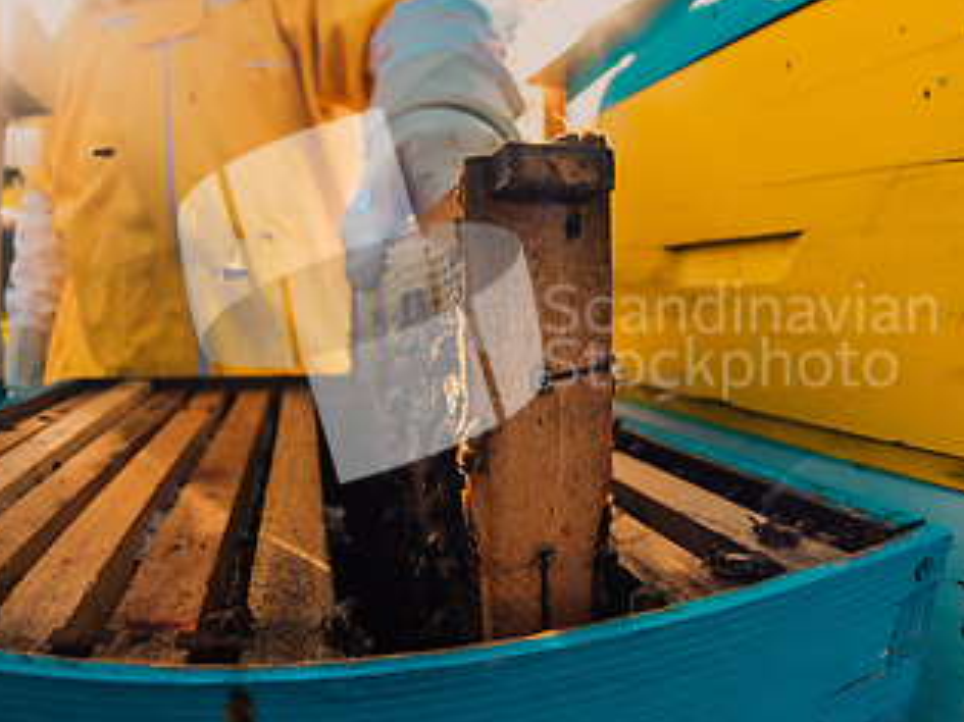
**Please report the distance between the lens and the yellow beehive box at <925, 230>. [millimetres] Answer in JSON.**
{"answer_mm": 513}

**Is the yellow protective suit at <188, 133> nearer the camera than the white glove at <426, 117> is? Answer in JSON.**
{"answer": false}

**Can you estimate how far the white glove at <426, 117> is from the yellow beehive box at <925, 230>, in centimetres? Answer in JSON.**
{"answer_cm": 43.6}

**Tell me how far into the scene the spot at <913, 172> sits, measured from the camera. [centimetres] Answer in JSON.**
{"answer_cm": 51.7}

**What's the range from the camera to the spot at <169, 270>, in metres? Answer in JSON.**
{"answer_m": 0.972}

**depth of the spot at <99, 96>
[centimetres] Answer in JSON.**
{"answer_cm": 98.1}

